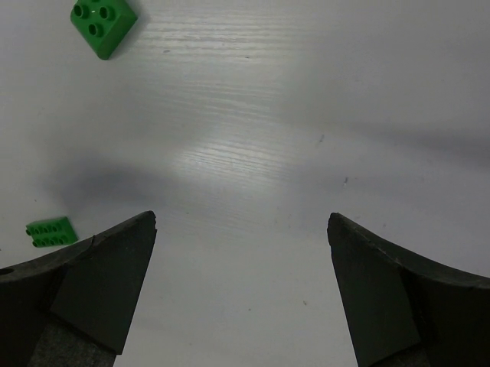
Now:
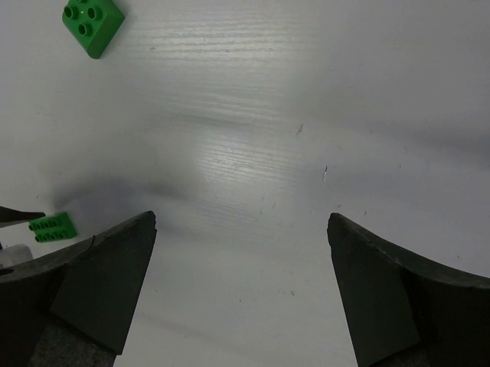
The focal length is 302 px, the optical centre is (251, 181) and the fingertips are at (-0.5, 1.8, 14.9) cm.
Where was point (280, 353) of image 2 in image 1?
[289, 362]
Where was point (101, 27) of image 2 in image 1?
[113, 27]
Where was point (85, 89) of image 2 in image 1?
[92, 91]
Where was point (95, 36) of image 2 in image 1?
[106, 37]
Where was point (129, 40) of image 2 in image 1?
[142, 42]
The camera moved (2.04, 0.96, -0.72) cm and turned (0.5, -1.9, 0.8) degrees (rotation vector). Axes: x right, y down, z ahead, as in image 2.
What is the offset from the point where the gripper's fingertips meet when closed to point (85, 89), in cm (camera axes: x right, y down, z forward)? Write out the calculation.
Match in image 1: (92, 91)
Lens distortion: small
With the camera's turn undone = (92, 91) rotated by (-0.5, 1.9, -0.8) degrees = (104, 97)
Shift in x = 104 − 85 = 19 px
Pixels from centre = 104 − 251 = -147 px
Depth = (focal length × move right − pixels from centre × move ahead) ÷ shift = (302 × 2.04 − (-147) × (-0.72)) ÷ 19 = (616.08 − 105.84) ÷ 19 = 510.24 ÷ 19 = 26.9 cm
Right of the camera ≈ -15.0 cm
Down from the camera ≈ -8.4 cm
Offset = (right, down, depth) − fingertips = (-15.0, -8.4, 26.9) − (-0.5, 1.8, 14.9) = (-14.5, -10.2, 12.0) cm
Between the fingers? no
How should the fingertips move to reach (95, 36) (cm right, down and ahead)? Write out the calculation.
Match in image 1: (106, 37)
Lens distortion: small
With the camera's turn undone = (106, 37) rotated by (-0.5, 1.9, -0.8) degrees = (117, 44)
Shift in x = 117 − 95 = 22 px
Pixels from centre = 117 − 251 = -134 px
Depth = (focal length × move right − pixels from centre × move ahead) ÷ shift = (302 × 2.04 − (-134) × (-0.72)) ÷ 22 = (616.08 − 96.48) ÷ 22 = 519.6 ÷ 22 = 23.6 cm
Right of the camera ≈ -12.4 cm
Down from the camera ≈ -11.6 cm
Offset = (right, down, depth) − fingertips = (-12.4, -11.6, 23.6) − (-0.5, 1.8, 14.9) = (-11.9, -13.4, 8.7) cm
Between the fingers? no
